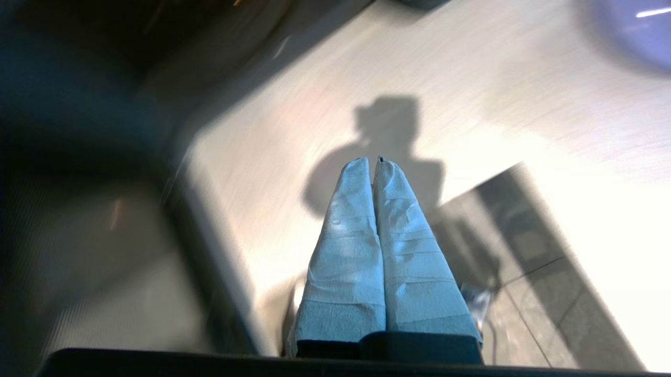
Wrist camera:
Input: Distance of the spot at 607,292 from the lens? I need it in cm. Leave out the unit.
Output: 34.9
Input: How far off is the spot at 165,310 from whoever took this picture? I need it in cm. Leave out the unit.
Output: 45.2
Input: Is the spot at 249,312 more in the foreground than the spot at 605,185? (yes/no)
Output: no
Input: Can you tell if the spot at 585,282 is more than 16 cm away from the camera? (yes/no)
Output: yes
Input: distance from camera to the spot at 490,25? I need it in cm. Leave out the unit.
Output: 38.4
Input: How far does the spot at 183,278 lie from the point of view of this shot? I need it in cm. Leave out the unit.
Output: 45.2
